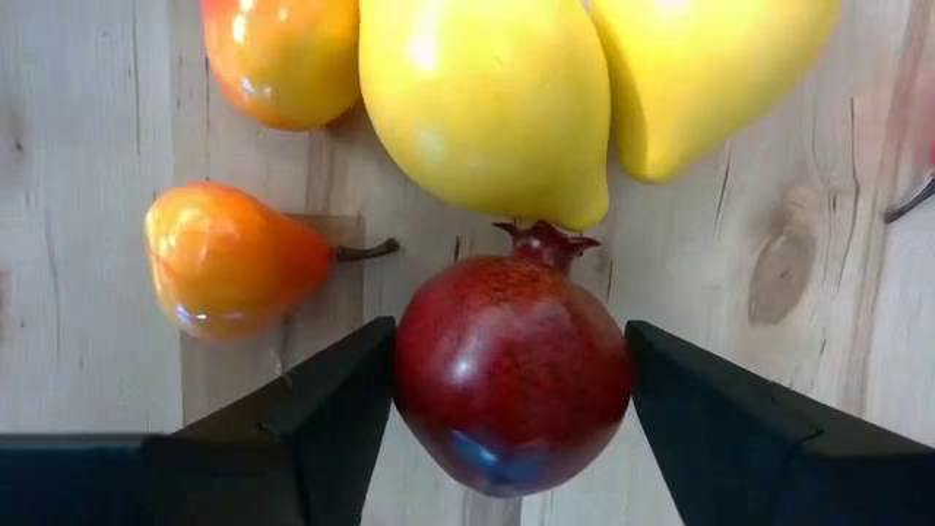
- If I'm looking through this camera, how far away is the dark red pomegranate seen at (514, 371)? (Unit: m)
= 0.080
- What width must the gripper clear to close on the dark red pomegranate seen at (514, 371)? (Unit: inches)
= 1.7
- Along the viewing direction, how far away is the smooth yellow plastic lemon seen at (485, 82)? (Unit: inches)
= 2.9
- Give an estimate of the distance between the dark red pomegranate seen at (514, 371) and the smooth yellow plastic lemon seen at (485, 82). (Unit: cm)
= 4.7
